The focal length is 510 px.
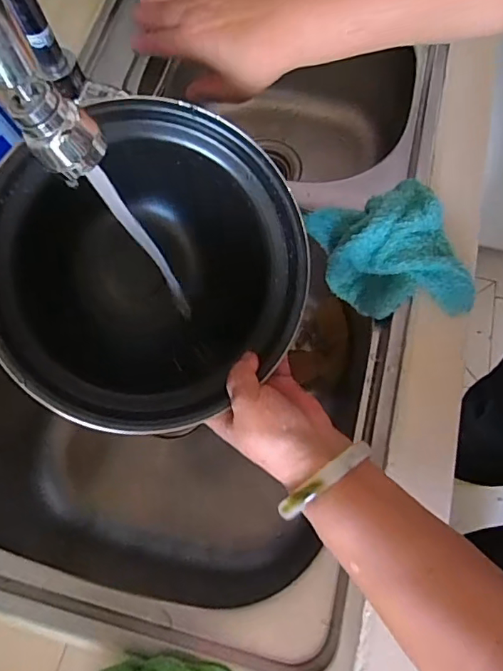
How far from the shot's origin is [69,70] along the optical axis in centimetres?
46.1

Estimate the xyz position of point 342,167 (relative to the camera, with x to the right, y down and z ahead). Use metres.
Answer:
(0.137, -0.258, 0.752)

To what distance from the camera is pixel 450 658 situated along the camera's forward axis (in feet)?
0.945

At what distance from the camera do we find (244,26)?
0.366 metres

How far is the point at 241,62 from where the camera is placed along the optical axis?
0.385 m

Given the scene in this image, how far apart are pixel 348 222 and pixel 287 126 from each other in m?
0.344

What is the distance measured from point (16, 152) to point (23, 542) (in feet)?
1.348

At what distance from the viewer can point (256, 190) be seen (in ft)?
1.303

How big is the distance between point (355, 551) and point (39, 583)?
10.40 inches

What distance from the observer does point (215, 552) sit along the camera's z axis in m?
0.596

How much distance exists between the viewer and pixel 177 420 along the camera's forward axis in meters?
0.385

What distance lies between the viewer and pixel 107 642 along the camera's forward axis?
0.396 m

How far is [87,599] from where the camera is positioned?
1.371 feet

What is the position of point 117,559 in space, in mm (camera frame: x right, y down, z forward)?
(-144, 235, 563)

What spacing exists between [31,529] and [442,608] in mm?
436

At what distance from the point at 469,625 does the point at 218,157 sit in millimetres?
344

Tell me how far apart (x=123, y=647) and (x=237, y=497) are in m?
0.270

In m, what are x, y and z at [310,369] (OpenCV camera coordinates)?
(0.074, 0.038, 0.638)
